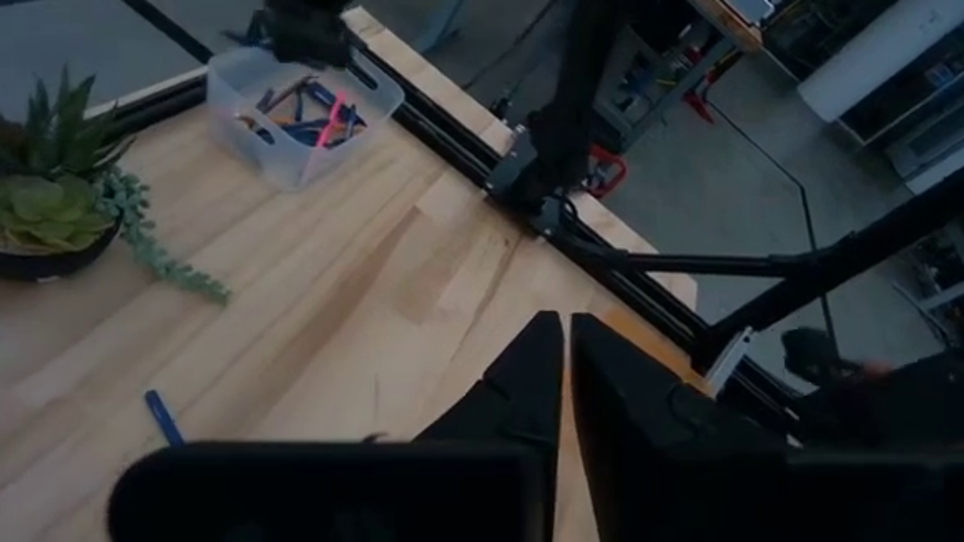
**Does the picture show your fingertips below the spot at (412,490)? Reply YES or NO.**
NO

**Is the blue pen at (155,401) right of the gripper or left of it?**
Left

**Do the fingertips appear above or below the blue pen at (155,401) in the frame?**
Above

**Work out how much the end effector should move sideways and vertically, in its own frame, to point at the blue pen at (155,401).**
Left: 28.9 cm / down: 19.2 cm

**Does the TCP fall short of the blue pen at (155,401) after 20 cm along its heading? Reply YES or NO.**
YES

